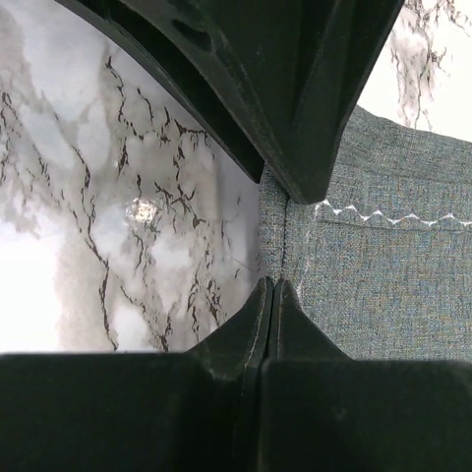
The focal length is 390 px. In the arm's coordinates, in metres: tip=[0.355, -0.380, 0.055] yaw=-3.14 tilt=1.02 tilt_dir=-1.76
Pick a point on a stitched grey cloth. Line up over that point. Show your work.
Stitched grey cloth: pixel (445, 248)
Going straight down, the gripper lands at: (259, 288)
Error right in the image ≈ 0.102 m
Error up in the image ≈ 0.022 m
Image right, in the arm's axes = (cos(yaw), sin(yaw)) = (cos(-3.14), sin(-3.14)) = (-1.000, -0.002)
Image up, in the arm's axes = (-sin(yaw), cos(yaw)) = (0.002, -1.000)
Move = error right × image right + error up × image up = 0.102 × (-1.000, -0.002) + 0.022 × (0.002, -1.000) = (-0.102, -0.022) m
Goal = tip + move = (0.355, -0.380) + (-0.102, -0.022) = (0.253, -0.402) m
Distance to move = √((-0.102)² + (-0.022)²) = 0.104 m
Lined up before the move (within 0.02 m)? 0.104 ≥ 0.02, so no
